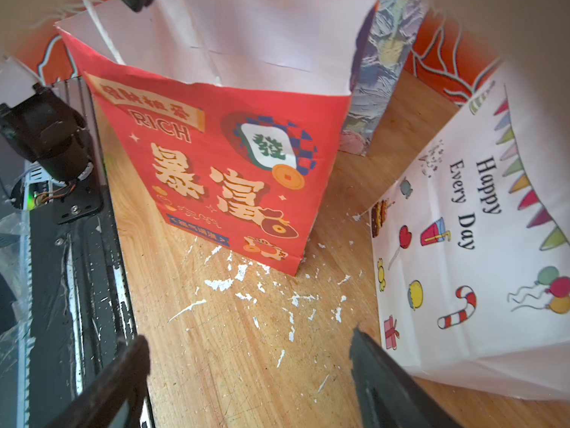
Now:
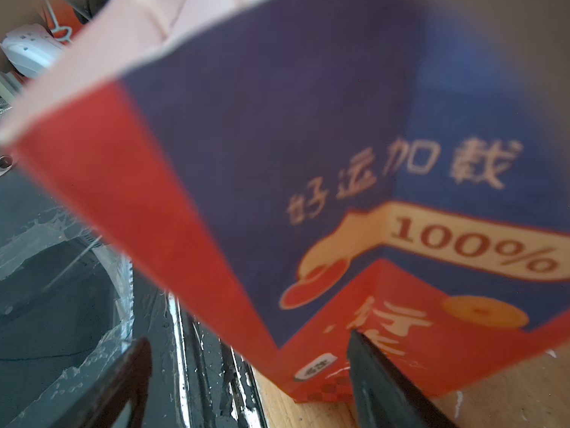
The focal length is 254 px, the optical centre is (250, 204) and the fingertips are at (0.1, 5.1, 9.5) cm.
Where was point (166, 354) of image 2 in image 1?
[64, 348]
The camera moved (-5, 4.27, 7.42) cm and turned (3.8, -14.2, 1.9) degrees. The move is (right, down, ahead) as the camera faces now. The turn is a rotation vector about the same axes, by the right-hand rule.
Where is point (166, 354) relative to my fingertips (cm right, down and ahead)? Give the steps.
Same point in image 1: (64, 348)
Lens distortion: small
With the camera's turn undone = (64, 348) rotated by (-3.8, 14.2, -1.9) degrees = (147, 355)
Disparity in x = 147 - 166 = -19 px
Pixels from centre = 147 - 250 = -103 px
Depth = (focal length · move right - pixels from centre · move ahead) / disparity = (254 · (-5) - (-103) · 7.42) / (-19) = (-1270 - (-764.26)) / (-19) = -505.74 / (-19) = 26.6 cm
Right of the camera ≈ -8.8 cm
Down from the camera ≈ 14.7 cm
Offset = (right, down, depth) - fingertips = (-8.8, 14.7, 26.6) - (0.1, 5.1, 9.5) = (-8.9, 9.6, 17.1) cm
Between the fingers? no
